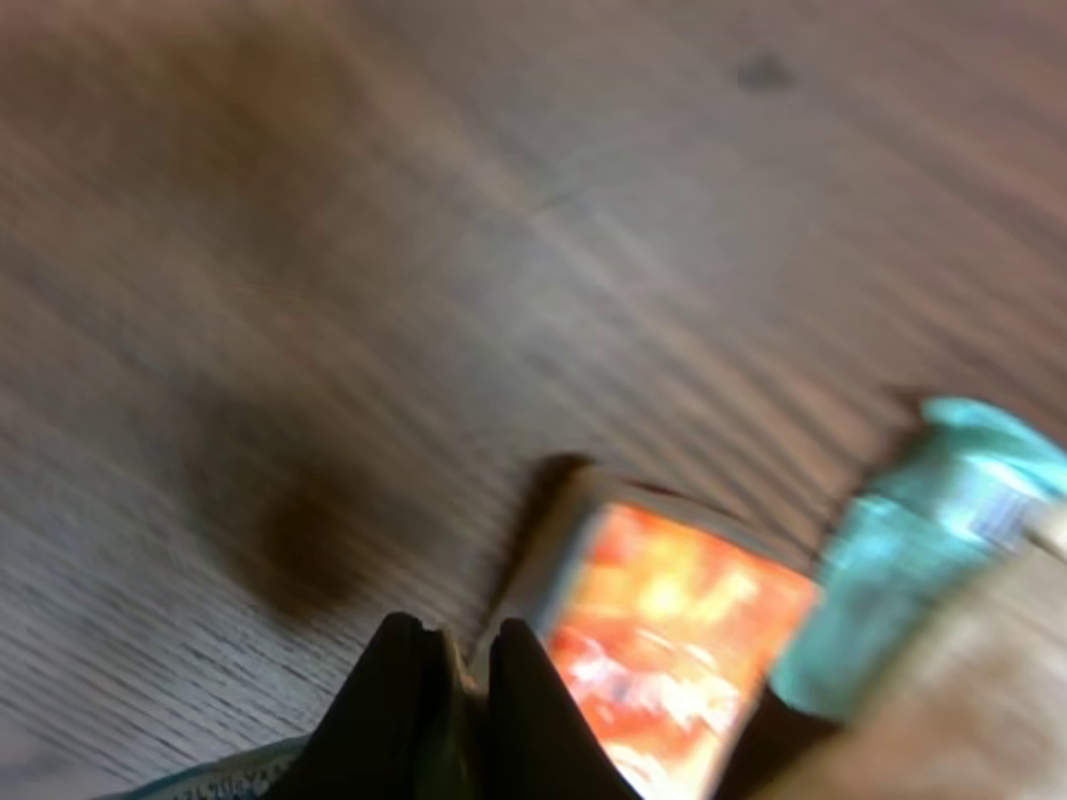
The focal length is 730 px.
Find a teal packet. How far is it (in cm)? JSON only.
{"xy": [934, 521], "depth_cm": 15.2}
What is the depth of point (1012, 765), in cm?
12.8
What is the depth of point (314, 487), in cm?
15.2
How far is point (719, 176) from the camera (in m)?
0.150
